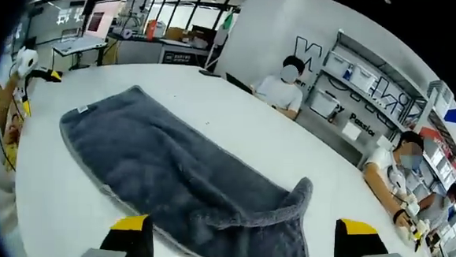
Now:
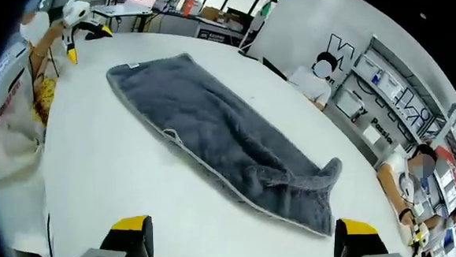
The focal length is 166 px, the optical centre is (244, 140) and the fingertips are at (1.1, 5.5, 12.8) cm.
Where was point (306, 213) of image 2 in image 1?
[272, 251]
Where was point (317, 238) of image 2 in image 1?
out of view
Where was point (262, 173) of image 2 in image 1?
[207, 218]
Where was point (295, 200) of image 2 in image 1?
[256, 239]
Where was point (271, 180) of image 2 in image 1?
[219, 224]
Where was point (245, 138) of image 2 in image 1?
[188, 178]
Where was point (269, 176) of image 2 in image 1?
[216, 221]
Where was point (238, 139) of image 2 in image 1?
[182, 181]
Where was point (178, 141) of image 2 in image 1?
[115, 196]
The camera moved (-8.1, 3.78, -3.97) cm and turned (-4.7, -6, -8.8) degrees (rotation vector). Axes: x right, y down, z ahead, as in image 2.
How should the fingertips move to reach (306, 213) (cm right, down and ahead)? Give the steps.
In image 1: (272, 251)
Lens distortion: too large to triangulate
Depth ~ 30.0 cm
Right of the camera ~ 12.7 cm
Down from the camera ~ 14.8 cm
From the fingertips = (right, down, depth) - fingertips = (12.7, 14.8, 30.0) - (1.1, 5.5, 12.8) = (11.6, 9.3, 17.2) cm
If I closed now, would that point be between the fingertips? no
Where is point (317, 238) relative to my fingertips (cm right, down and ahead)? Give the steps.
In image 1: out of view, so can't triangulate
Depth ~ 27.1 cm
Right of the camera ~ 14.8 cm
Down from the camera ~ 19.9 cm
From the fingertips = (right, down, depth) - fingertips = (14.8, 19.9, 27.1) - (1.1, 5.5, 12.8) = (13.7, 14.4, 14.3) cm
If I closed now, would that point be between the fingertips? no
